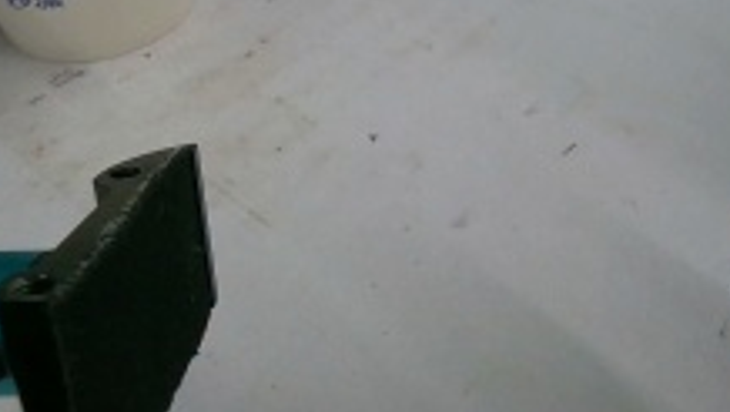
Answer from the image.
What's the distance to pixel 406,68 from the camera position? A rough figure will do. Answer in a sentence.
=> Looking through the camera, pixel 406,68 is about 18 centimetres away.
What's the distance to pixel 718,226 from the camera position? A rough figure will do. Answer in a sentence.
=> Looking through the camera, pixel 718,226 is about 14 centimetres away.
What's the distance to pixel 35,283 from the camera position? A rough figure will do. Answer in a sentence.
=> Looking through the camera, pixel 35,283 is about 7 centimetres away.
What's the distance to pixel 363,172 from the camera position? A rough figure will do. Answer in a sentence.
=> Looking through the camera, pixel 363,172 is about 16 centimetres away.
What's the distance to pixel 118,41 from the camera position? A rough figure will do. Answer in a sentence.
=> Looking through the camera, pixel 118,41 is about 19 centimetres away.
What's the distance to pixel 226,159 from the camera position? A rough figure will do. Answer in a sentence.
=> Looking through the camera, pixel 226,159 is about 17 centimetres away.
